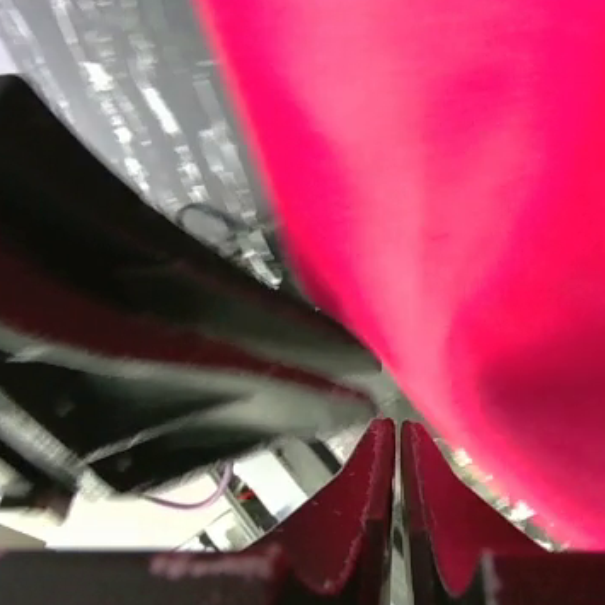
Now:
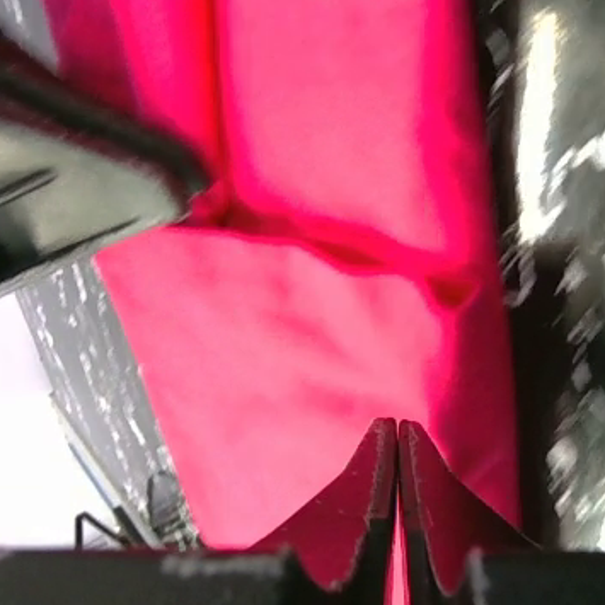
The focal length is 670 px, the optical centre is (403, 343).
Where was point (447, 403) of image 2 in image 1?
moved
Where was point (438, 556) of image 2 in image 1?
on the gripper
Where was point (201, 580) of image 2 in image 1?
on the gripper
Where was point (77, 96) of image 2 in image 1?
moved
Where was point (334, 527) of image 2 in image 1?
on the gripper
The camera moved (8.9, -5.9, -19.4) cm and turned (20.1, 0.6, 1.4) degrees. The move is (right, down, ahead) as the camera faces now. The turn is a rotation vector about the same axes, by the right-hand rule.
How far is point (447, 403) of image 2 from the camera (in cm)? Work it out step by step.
Match in image 1: it moved, so can't triangulate
Depth ≈ 14.0 cm
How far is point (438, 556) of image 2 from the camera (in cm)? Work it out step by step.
Match in image 1: it moves with the camera, so can't triangulate
Depth ≈ 7.3 cm
